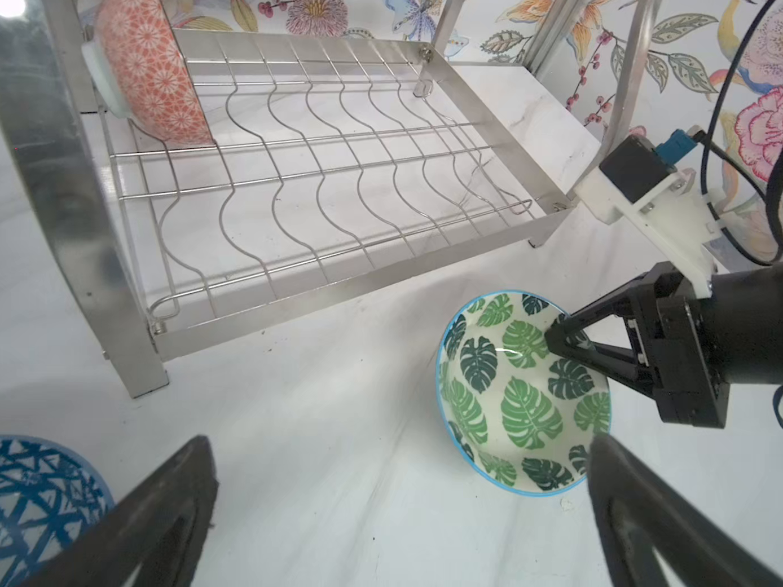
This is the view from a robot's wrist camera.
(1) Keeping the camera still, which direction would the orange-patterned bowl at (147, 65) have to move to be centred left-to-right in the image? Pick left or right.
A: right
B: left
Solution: A
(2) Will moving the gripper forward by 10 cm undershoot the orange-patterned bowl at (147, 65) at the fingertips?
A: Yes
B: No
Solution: A
